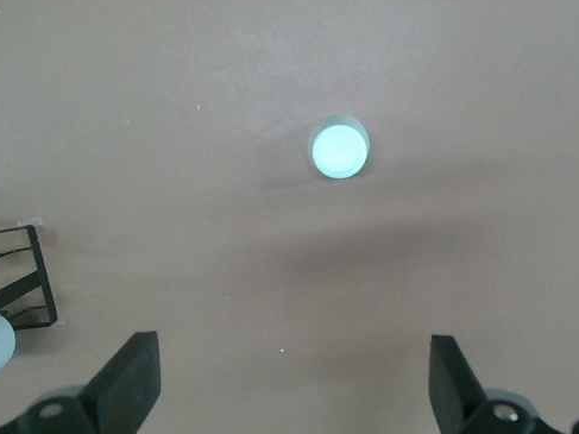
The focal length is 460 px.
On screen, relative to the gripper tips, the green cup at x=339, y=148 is higher.
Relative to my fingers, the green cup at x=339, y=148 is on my right.
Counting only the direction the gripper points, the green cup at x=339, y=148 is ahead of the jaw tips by 12.6 in.
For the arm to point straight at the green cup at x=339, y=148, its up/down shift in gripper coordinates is 2.2 in up.
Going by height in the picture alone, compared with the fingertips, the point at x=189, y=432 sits lower.
